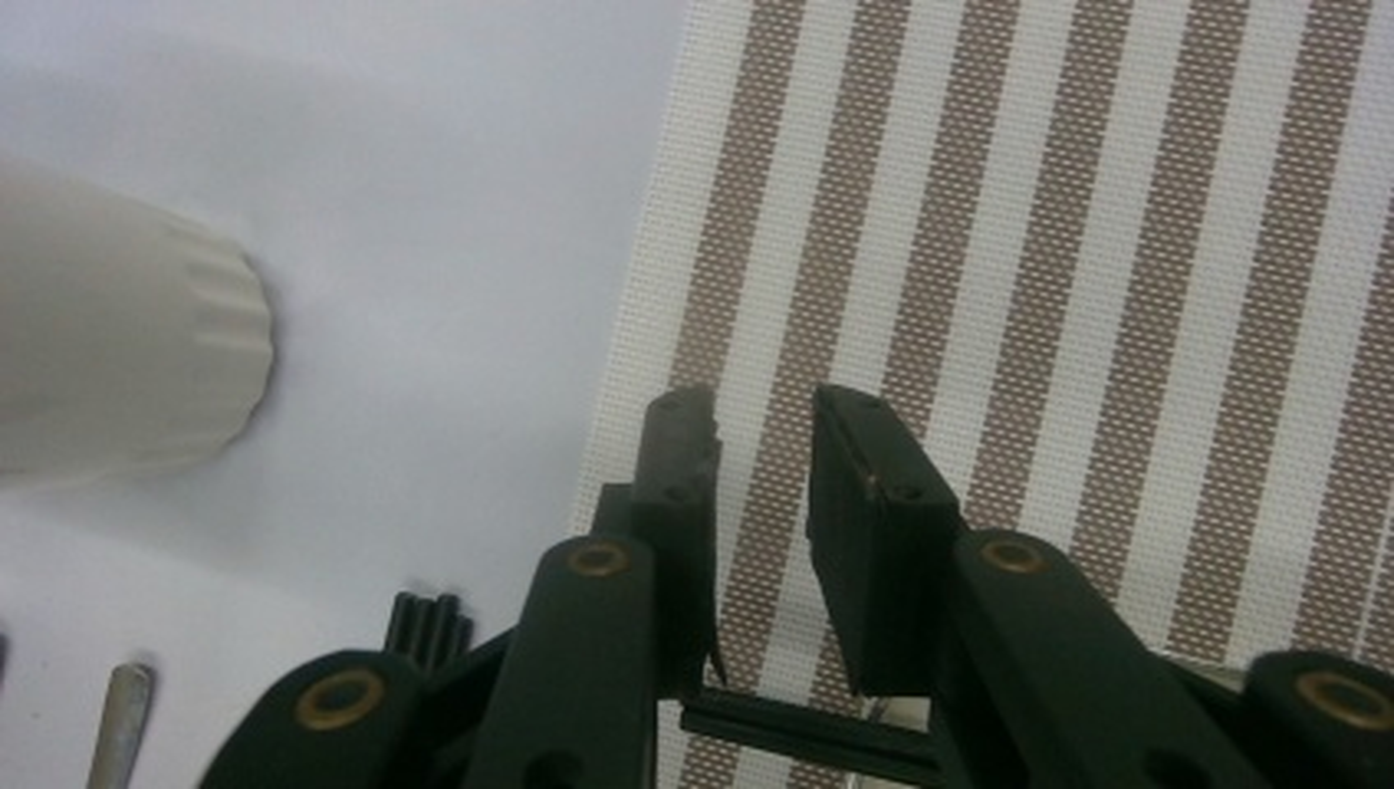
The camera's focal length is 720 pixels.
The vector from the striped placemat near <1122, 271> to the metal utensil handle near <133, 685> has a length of 9.6 inches.
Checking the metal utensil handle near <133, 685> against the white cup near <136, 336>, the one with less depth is the white cup.
